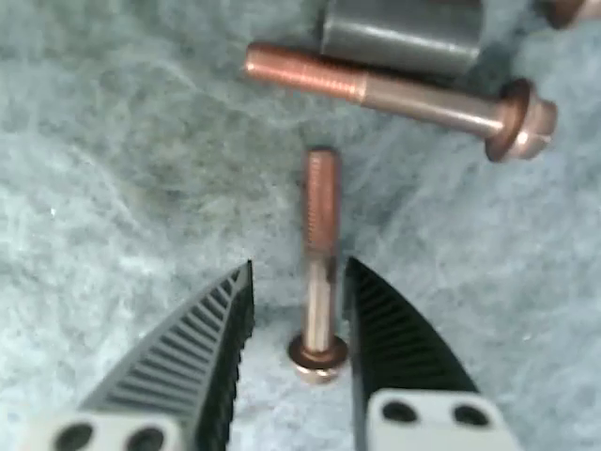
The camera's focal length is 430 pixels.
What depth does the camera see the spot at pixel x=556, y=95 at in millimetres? about 113mm
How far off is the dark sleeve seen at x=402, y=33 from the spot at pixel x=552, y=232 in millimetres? about 75mm
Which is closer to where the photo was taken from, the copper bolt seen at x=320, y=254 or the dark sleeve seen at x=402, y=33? the dark sleeve
